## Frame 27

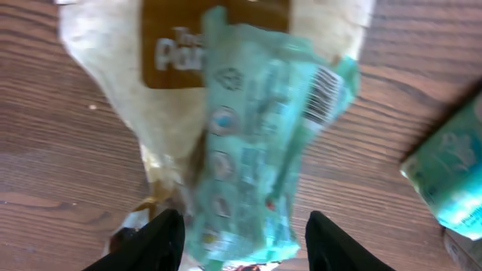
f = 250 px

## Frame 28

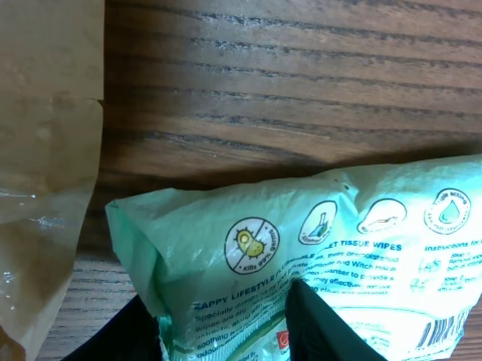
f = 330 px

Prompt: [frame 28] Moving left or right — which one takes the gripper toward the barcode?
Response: right

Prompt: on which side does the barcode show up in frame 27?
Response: right

